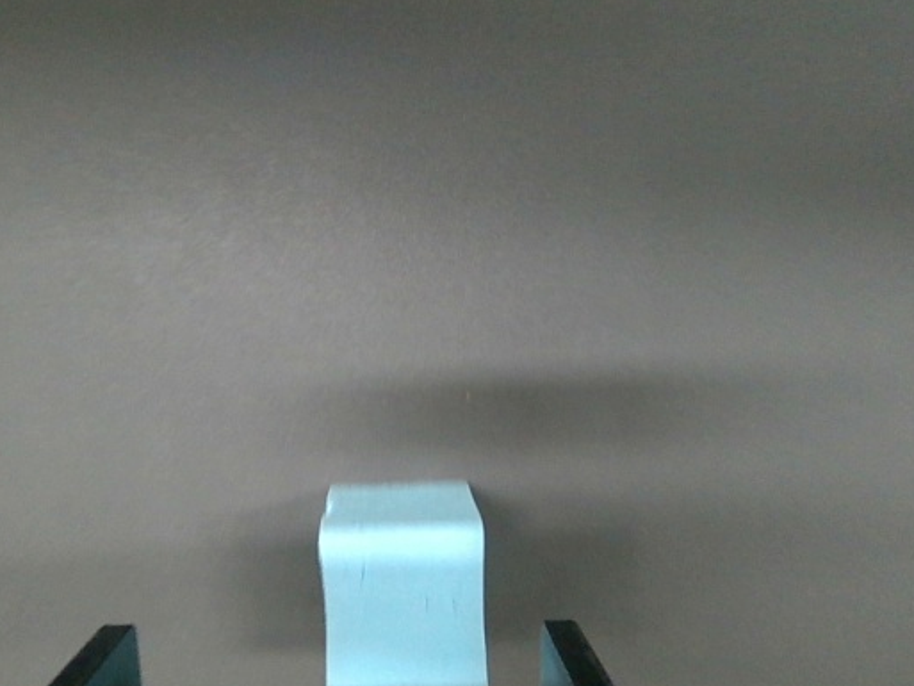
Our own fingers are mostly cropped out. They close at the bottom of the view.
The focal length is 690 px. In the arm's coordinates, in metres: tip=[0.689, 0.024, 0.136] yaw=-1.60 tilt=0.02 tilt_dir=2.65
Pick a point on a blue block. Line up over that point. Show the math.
Blue block: at (399, 546)
Where the gripper would land: (358, 572)
Offset right in the picture ≈ 0.014 m
Offset up in the picture ≈ 0.008 m
Picture right, in the arm's axes = (cos(yaw), sin(yaw)) = (cos(-1.60), sin(-1.60)) = (-0.029, -1.000)
Picture up, in the arm's axes = (-sin(yaw), cos(yaw)) = (1.000, -0.029)
Move = offset right × picture right + offset up × picture up = 0.014 × (-0.029, -1.000) + 0.008 × (1.000, -0.029) = (0.008, -0.014) m
New position = tip + move = (0.689, 0.024) + (0.008, -0.014) = (0.697, 0.010) m
Length of the move = √(0.008² + (-0.014)²) = 0.016 m
Already lined up (within 0.02 m)? 0.016 < 0.02, so yes
